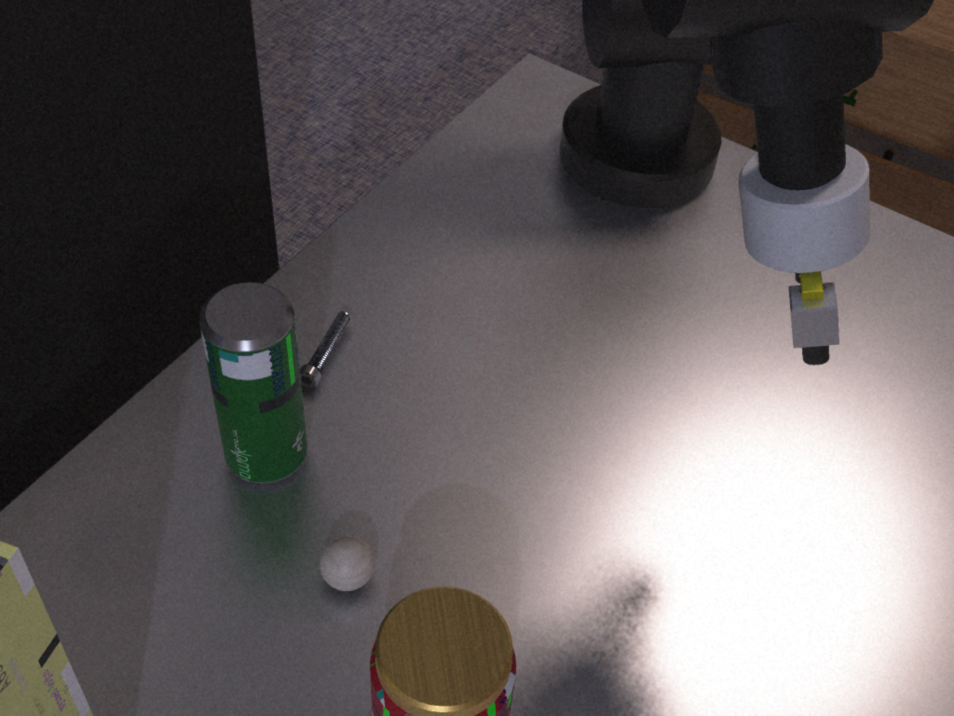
Prompt: Report the depth value at the spot at pixel (x=271, y=423).
(a) 72 centimeters
(b) 133 centimeters
(c) 38 centimeters
(d) 249 centimeters
Response: (a) 72 centimeters

Prompt: Depth ordering question: the jar near (x=442, y=657) in front of the bolt near (x=323, y=351) relative to the camera?
(a) No
(b) Yes
Response: (b) Yes

Prompt: Which is the more distant of the can near (x=255, y=380) and the spot at pixel (x=403, y=369)?
(a) the spot at pixel (x=403, y=369)
(b) the can near (x=255, y=380)
Response: (a) the spot at pixel (x=403, y=369)

Prompt: Depth difference? the spot at pixel (x=727, y=107) vs. the spot at pixel (x=761, y=67).
(a) 147 centimeters
(b) 32 centimeters
(c) 68 centimeters
(d) 316 centimeters
Response: (a) 147 centimeters

Prompt: The spot at pixel (x=301, y=59) vs the spot at pixel (x=256, y=461): is the first one nearer the camera?
(a) Yes
(b) No
Response: (b) No

Prompt: How far off is the bolt near (x=323, y=351) from the ball near (x=347, y=563)?
(a) 18 centimeters
(b) 28 centimeters
Response: (a) 18 centimeters

